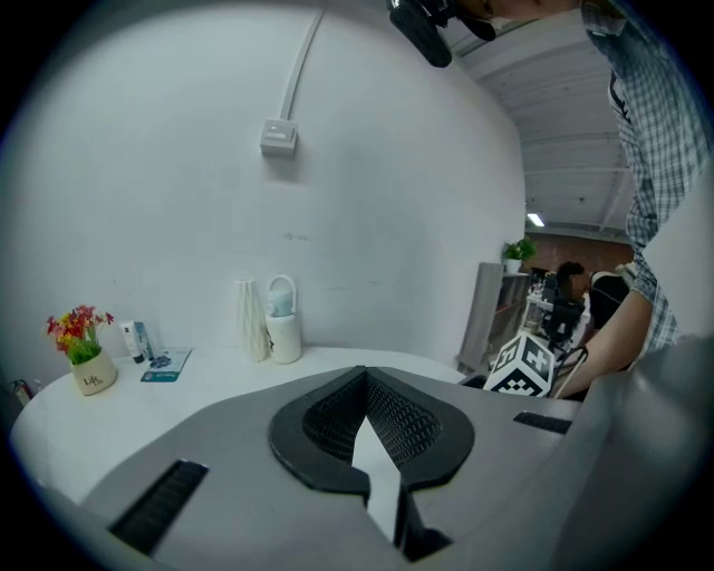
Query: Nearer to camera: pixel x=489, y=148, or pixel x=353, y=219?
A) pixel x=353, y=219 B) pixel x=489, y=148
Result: A
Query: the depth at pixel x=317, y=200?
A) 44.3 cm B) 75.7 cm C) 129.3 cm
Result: A
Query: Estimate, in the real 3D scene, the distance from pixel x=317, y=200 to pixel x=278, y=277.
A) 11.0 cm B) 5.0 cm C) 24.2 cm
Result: C
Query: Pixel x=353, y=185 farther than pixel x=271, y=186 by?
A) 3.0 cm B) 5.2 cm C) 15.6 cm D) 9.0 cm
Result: D
